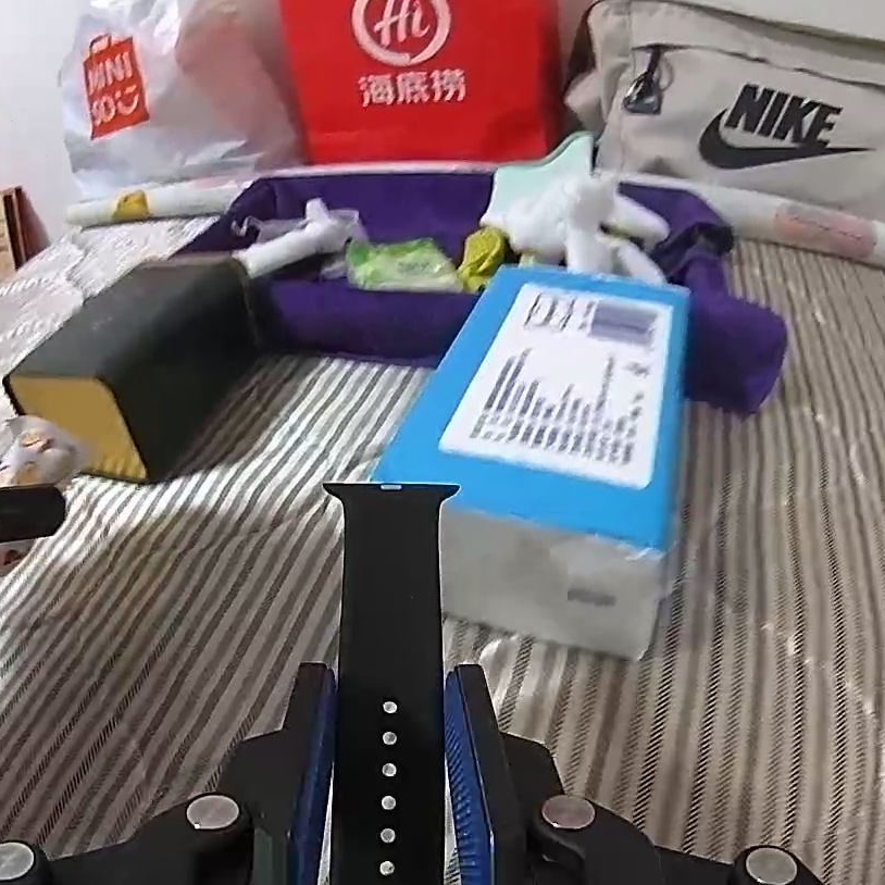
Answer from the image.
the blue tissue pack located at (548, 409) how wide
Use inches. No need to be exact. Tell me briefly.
Approximately 3 inches.
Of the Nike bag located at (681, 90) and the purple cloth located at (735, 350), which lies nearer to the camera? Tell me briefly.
the purple cloth
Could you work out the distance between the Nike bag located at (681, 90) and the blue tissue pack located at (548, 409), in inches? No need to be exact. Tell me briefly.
~16 inches
